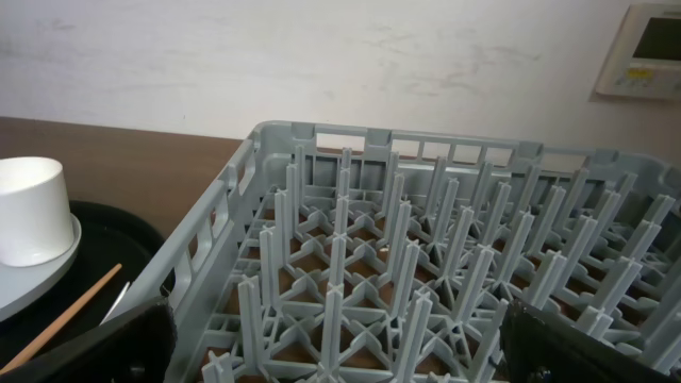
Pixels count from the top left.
What distance is point (245, 196) from the camera at? approximately 35.7 centimetres
Find the depth of point (126, 71). approximately 60.3 centimetres
Guess how far point (326, 292) is from the lens. approximately 30.8 centimetres
Taking 100 centimetres as the threshold, is point (237, 93) beyond it from the camera? no
For the log: distance between point (678, 219) and point (126, 71)? approximately 81.2 centimetres
Let me know the depth of point (117, 56). approximately 59.2 centimetres
In this image, is point (223, 79) over 34 centimetres away from the camera? yes
